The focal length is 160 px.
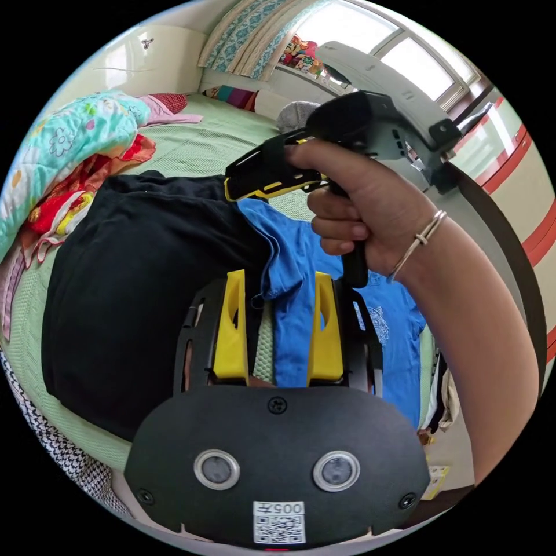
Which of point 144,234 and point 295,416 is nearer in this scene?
point 295,416

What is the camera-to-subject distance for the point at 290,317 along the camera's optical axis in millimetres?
279

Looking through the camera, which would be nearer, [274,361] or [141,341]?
[141,341]

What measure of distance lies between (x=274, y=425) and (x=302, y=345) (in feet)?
0.780

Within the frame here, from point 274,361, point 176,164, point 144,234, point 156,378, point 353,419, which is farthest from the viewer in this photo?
point 176,164

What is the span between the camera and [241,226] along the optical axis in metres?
0.241

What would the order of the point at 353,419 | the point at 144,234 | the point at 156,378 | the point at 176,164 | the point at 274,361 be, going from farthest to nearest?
1. the point at 176,164
2. the point at 274,361
3. the point at 144,234
4. the point at 156,378
5. the point at 353,419

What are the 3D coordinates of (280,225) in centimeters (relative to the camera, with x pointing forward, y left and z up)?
(34.0, 0.2, 12.1)

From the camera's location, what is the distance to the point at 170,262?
177 millimetres

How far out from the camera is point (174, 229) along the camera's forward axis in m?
0.195

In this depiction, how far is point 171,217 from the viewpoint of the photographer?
0.649ft

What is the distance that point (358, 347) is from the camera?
0.073m

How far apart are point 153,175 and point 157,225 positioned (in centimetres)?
16.9

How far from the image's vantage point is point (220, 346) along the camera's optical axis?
71 millimetres

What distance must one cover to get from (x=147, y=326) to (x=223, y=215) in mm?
188

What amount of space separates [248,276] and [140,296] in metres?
0.141

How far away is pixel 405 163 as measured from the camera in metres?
1.081

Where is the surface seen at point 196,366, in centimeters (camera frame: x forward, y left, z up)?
(6.2, 3.9, -3.9)

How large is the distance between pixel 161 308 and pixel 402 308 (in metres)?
0.636

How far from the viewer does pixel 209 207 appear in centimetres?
22.0

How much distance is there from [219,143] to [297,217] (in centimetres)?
45.0

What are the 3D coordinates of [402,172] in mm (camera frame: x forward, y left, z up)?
(1172, -1257, 1118)

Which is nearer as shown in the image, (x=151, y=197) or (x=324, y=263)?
(x=151, y=197)
